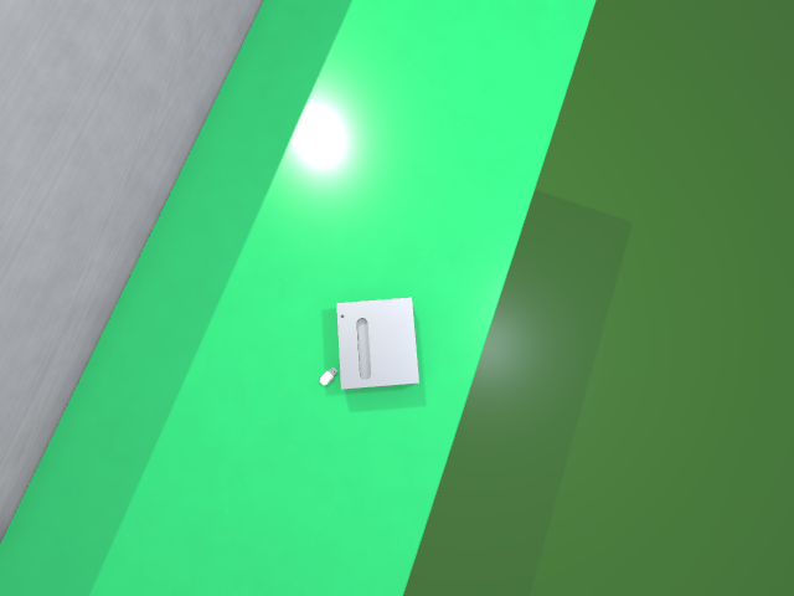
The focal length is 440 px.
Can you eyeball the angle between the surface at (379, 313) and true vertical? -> 90 deg
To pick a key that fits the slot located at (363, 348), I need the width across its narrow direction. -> 2.1 centimetres
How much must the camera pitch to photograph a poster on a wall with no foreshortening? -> 79 deg
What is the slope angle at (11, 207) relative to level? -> 90 deg
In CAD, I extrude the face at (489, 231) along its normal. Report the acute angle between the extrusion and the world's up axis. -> 0 deg
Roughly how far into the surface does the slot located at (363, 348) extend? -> 1.1 centimetres
